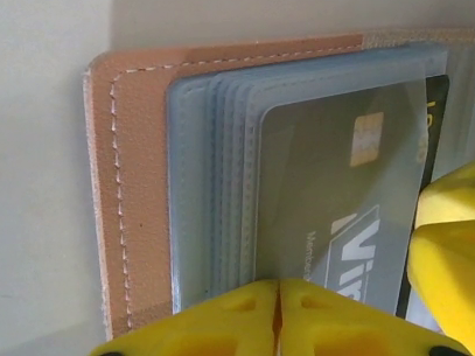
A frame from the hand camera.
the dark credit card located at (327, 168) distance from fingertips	29 millimetres.
